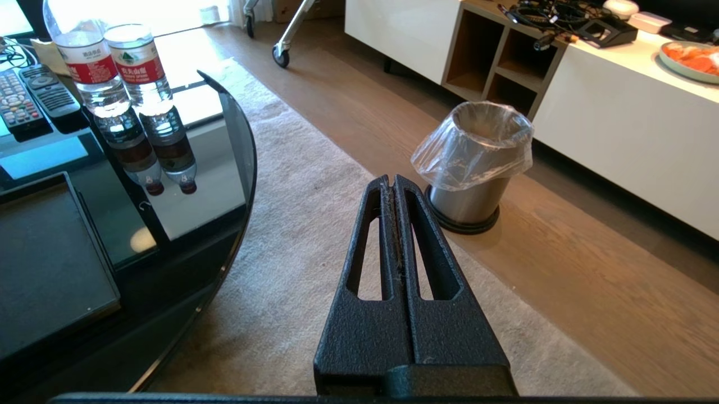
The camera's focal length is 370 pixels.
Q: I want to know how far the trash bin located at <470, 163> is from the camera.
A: 86.1 cm
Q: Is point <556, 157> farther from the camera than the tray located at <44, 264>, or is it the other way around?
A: Point <556, 157>
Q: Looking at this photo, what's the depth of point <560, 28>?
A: 102.2 cm
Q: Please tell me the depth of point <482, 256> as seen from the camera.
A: 100.1 cm
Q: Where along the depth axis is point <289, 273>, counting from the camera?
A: 93.1 cm
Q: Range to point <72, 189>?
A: 43.2 cm
